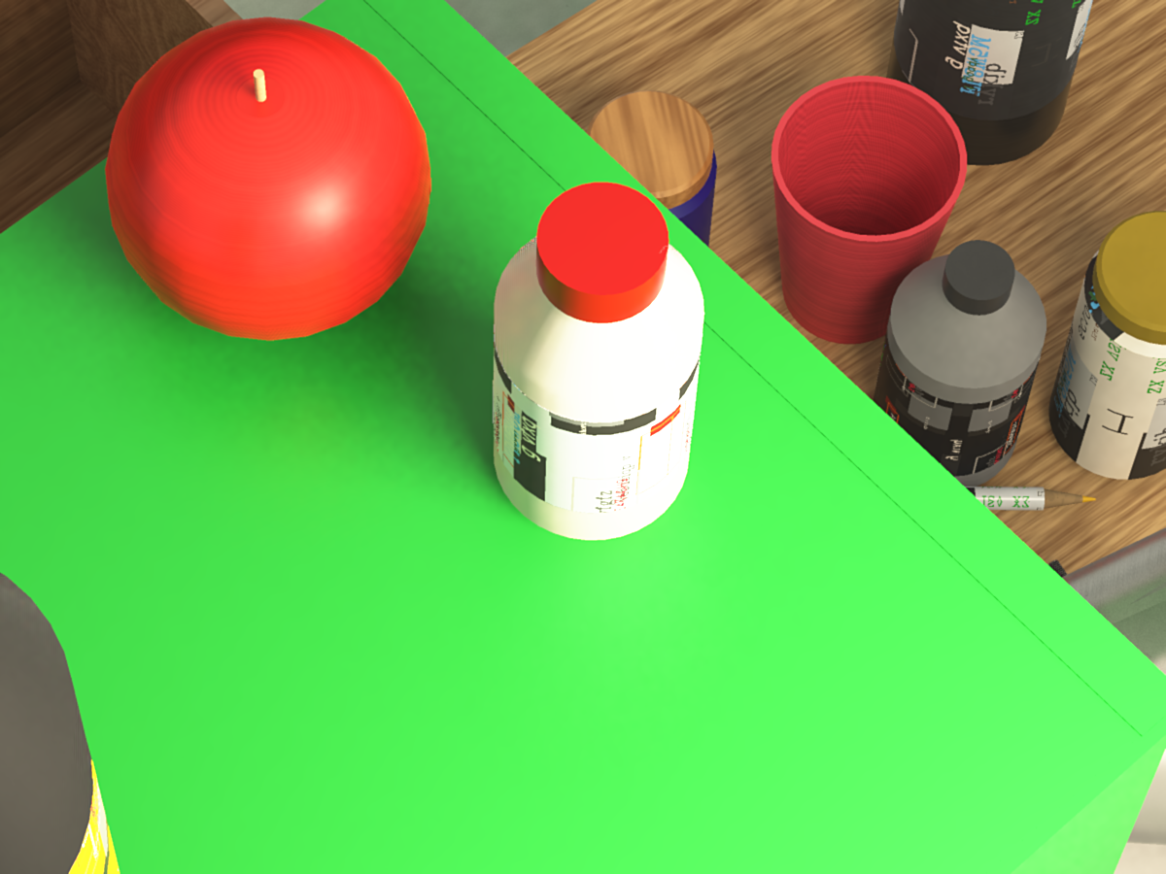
camera depth of the cup located at (860, 186) (m) = 1.70
distance point (737, 226) to the bottle located at (596, 365) (m) = 0.90
3D dist the cup located at (860, 186) to point (379, 324) (m) = 0.79
camera-to-point (737, 226) distance (m) = 1.74
Distance (point (515, 659), point (884, 280)) (m) = 0.78
lens-to-point (1148, 494) distance (m) = 1.68
point (379, 324) depth from viewpoint (m) = 0.94
farther from viewpoint point (1110, 464) vs the bottle located at (596, 365) = point (1110, 464)
